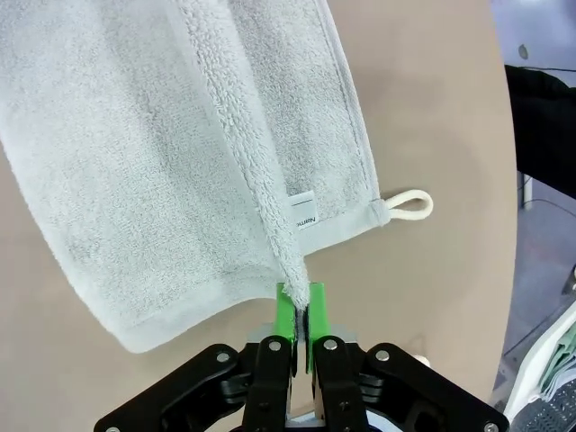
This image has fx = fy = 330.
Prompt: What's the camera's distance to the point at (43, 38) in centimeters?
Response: 11.3 cm

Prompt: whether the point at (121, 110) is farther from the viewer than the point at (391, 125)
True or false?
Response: false

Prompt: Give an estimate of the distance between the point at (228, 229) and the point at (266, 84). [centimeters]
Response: 7.8 cm

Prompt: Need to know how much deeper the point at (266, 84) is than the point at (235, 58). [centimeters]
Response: 4.7 cm

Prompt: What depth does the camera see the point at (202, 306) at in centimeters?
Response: 18.0 cm

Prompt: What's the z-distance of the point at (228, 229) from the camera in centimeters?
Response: 16.9 cm

